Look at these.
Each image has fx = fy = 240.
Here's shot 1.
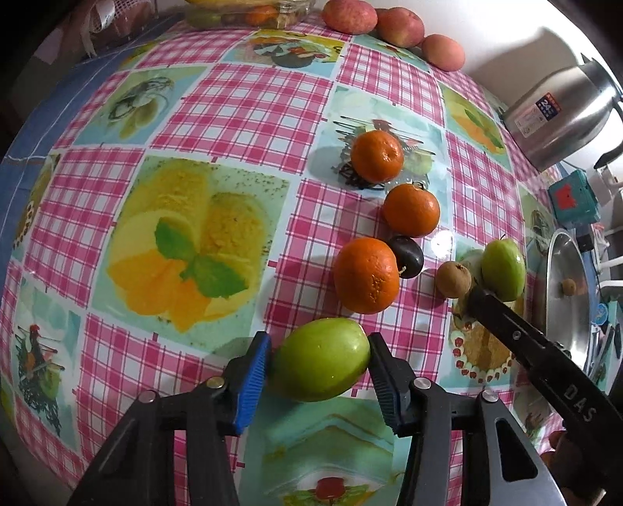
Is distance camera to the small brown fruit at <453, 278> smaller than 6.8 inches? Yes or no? Yes.
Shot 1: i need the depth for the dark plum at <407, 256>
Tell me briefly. Somewhere near 5.1 inches.
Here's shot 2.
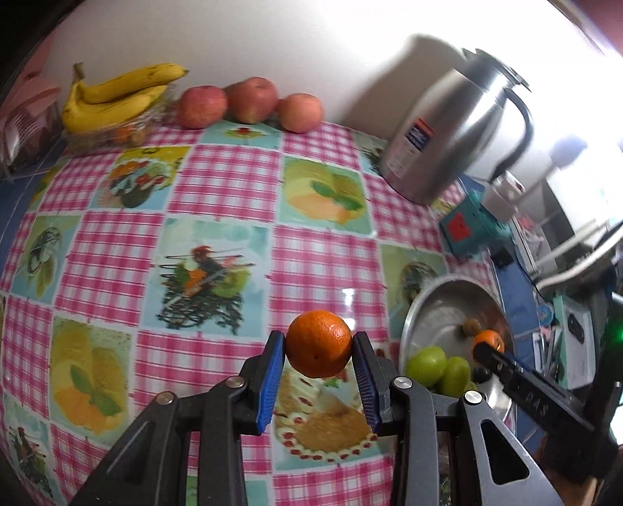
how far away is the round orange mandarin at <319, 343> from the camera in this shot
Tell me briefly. Approximately 4.3 inches.
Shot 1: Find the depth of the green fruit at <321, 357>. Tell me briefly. That's 3.7 inches.
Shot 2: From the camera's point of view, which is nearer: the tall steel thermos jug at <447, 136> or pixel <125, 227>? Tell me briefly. pixel <125, 227>
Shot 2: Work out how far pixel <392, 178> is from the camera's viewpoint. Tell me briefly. Around 13.0 inches.
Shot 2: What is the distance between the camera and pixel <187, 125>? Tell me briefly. It's 10.3 inches away.
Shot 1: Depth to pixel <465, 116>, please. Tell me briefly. Around 8.0 inches.
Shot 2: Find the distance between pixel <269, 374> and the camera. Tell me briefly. It's roughly 3.3 inches from the lens.
